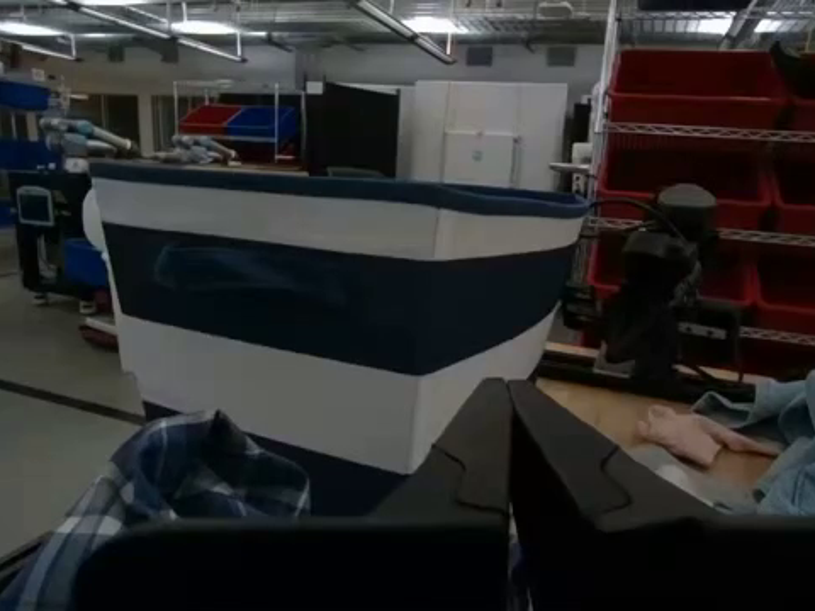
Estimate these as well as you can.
Distance from the claw tips to the bin @ (331, 297) is estimated at 19.1 cm.
The axial distance from the jaws to the plaid shirt @ (192, 469) is 6.4 cm.
Laterally, the plaid shirt @ (192, 469) lies away from the gripper tips by 10.5 cm left.
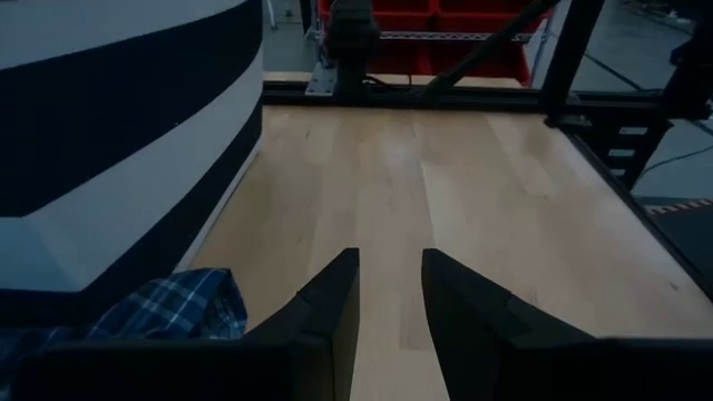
Distance from the claw tips to the plaid shirt @ (186, 305) is estimated at 20.1 cm.
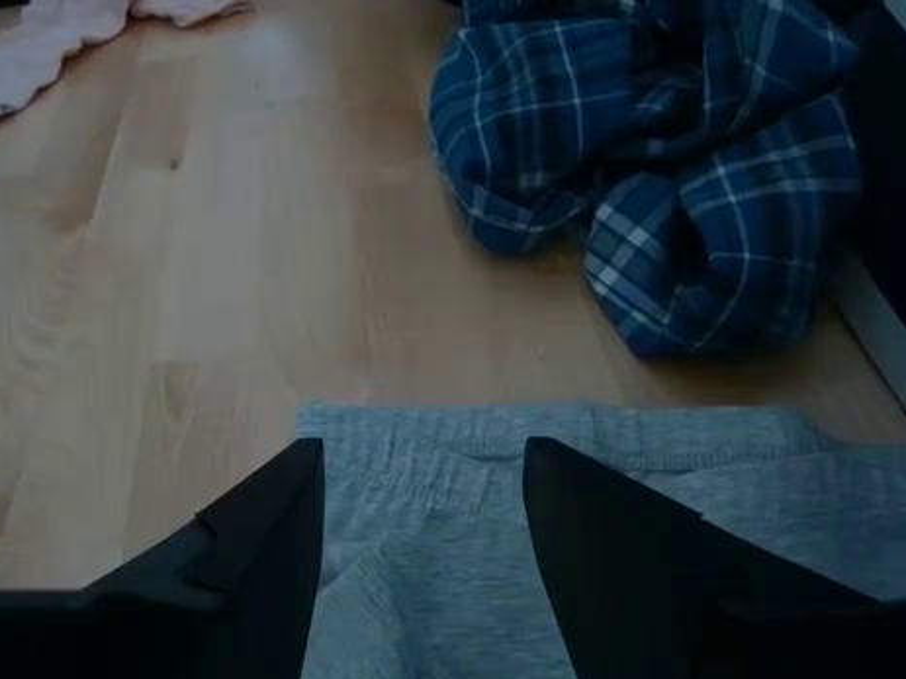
Distance from the claw tips to the grey garment @ (433, 629) is estimated at 9.2 cm.
